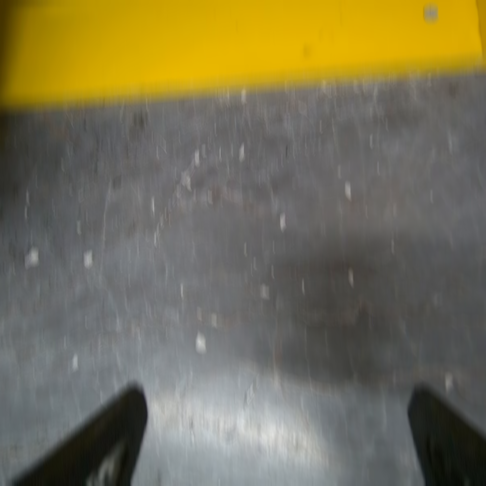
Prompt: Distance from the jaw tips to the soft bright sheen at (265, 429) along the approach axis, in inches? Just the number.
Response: 1.7

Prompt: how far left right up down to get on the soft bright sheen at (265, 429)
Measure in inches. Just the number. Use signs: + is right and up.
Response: (-0.4, -3.5)

